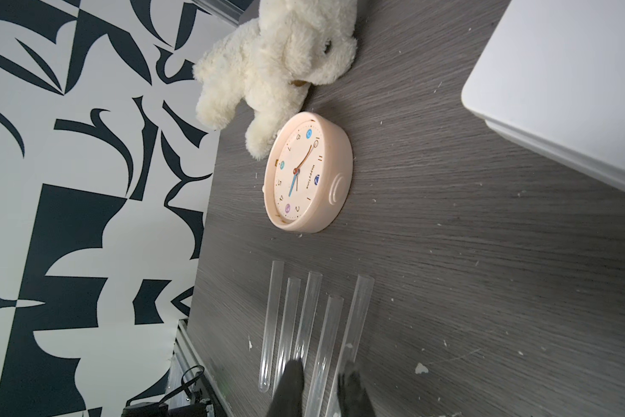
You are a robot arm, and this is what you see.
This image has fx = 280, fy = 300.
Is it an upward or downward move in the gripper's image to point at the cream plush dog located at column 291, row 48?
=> up
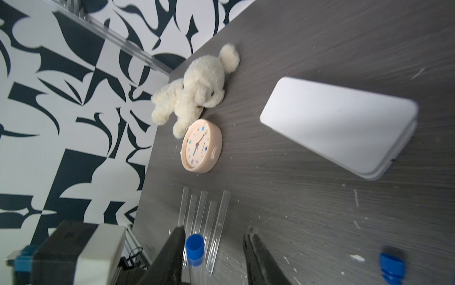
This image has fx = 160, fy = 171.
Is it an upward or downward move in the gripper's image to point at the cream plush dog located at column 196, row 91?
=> up
